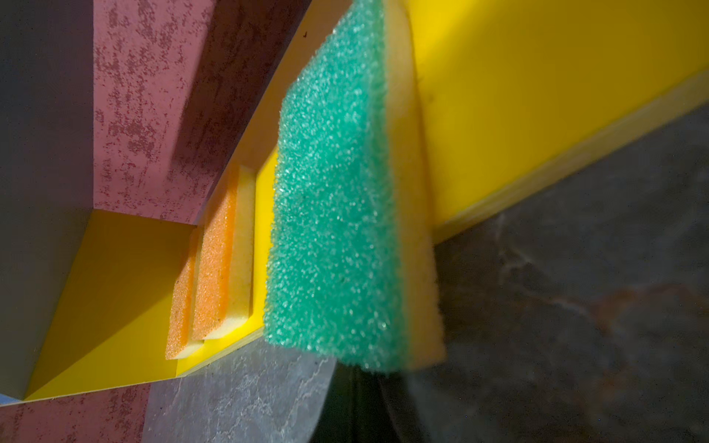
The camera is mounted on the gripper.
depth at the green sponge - 82 mm
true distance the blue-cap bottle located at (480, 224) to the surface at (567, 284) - not in this picture
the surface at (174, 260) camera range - 361 mm
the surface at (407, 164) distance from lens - 76 mm
